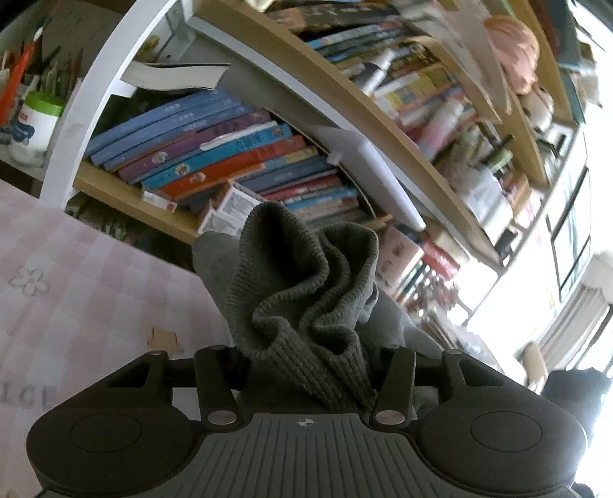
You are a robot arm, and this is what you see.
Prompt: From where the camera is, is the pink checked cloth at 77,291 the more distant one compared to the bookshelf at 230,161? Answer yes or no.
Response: no

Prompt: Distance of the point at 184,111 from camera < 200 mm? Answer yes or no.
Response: no

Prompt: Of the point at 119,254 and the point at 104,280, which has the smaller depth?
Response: the point at 104,280

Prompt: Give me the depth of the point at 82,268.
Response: 217 mm

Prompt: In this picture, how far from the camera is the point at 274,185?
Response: 437 mm

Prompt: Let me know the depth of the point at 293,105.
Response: 450 mm

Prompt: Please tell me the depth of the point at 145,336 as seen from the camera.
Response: 215 mm

